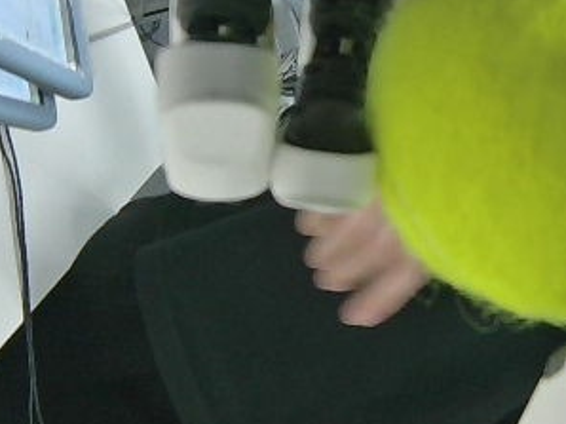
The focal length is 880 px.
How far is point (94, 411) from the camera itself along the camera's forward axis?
2.965 ft

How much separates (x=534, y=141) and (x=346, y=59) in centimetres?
4.7

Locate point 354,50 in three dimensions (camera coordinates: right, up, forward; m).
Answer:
(0.011, 0.026, 0.141)

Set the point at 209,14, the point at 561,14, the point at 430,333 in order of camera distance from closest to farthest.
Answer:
1. the point at 561,14
2. the point at 209,14
3. the point at 430,333

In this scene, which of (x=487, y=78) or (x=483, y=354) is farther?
(x=483, y=354)

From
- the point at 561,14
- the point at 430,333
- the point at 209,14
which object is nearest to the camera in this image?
the point at 561,14

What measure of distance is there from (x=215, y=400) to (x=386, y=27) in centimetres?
76.4

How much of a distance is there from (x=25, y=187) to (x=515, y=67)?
87.8 centimetres

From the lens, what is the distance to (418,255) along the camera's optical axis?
0.434 feet

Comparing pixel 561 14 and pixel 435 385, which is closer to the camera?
pixel 561 14

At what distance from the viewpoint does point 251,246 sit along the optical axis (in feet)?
2.81

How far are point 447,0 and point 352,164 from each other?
0.115ft

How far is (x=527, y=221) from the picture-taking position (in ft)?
0.35

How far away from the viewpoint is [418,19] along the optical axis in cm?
11.1

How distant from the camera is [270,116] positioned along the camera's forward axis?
0.436 feet

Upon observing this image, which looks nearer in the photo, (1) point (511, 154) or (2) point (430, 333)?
(1) point (511, 154)

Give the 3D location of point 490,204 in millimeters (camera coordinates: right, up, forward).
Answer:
(26, 1, 109)

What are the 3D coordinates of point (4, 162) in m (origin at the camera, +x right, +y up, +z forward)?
(-0.269, 0.049, 0.892)

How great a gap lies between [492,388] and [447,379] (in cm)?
4.6

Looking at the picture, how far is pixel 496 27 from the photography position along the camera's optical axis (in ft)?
0.34

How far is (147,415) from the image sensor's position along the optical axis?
0.90 metres

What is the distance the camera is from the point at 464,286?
126 millimetres
